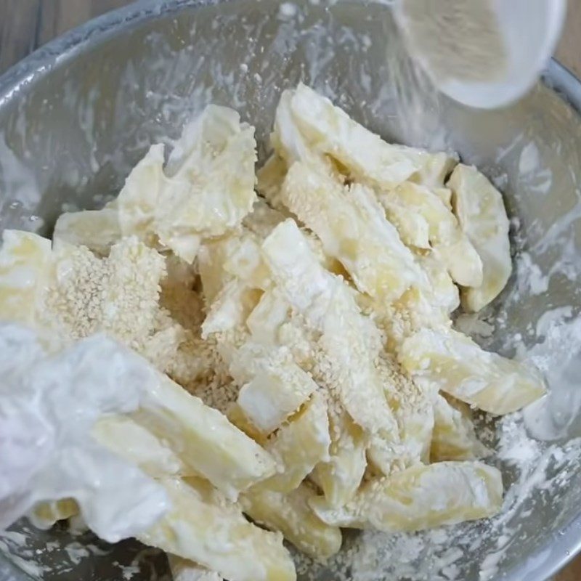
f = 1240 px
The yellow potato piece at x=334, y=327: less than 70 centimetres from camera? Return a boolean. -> true
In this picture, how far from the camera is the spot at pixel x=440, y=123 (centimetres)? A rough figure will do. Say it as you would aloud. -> fifty centimetres
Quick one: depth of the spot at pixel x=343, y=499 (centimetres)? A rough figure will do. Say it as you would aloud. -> forty-three centimetres
